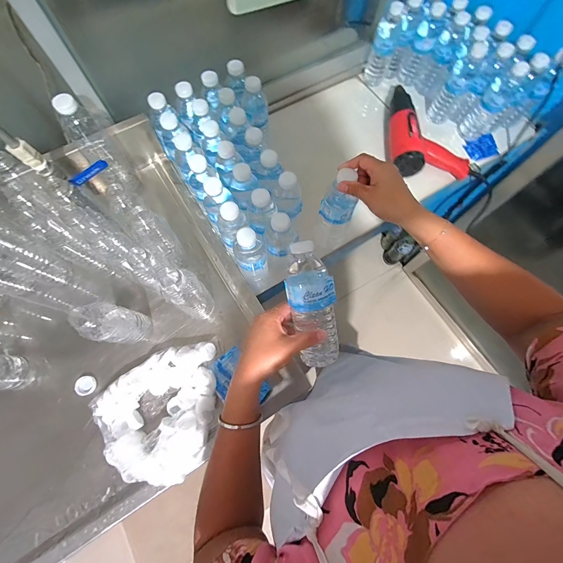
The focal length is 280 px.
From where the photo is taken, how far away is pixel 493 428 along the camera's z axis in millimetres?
212

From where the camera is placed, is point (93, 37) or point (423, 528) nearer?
point (423, 528)

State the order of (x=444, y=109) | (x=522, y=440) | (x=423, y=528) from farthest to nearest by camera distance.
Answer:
(x=444, y=109) > (x=522, y=440) > (x=423, y=528)

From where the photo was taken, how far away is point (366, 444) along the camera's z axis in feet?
0.69

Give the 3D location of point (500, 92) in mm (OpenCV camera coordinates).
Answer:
(507, -438, 645)

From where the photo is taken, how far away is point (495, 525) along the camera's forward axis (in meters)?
0.16

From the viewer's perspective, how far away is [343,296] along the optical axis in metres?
1.45

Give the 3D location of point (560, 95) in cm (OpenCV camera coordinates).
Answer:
(68.3, -45.5, 68.1)

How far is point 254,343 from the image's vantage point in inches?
14.35

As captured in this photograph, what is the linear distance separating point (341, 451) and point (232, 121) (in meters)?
0.56

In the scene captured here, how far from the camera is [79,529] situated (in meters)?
0.43

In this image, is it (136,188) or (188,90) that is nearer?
(188,90)

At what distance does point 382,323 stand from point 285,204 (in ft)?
3.68

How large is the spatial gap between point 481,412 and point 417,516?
0.328 ft

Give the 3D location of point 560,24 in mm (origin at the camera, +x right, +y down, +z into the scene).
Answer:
(641, -590, 638)

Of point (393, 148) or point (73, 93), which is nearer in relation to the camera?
point (73, 93)

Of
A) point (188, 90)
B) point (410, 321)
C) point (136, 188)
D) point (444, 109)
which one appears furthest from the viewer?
point (410, 321)

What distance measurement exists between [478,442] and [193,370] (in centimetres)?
40.9

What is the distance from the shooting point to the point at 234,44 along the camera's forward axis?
2.463 ft

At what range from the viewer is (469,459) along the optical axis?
0.20 meters

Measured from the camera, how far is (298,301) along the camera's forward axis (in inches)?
14.45

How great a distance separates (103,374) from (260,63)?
89.8 cm

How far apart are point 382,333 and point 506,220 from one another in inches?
35.93
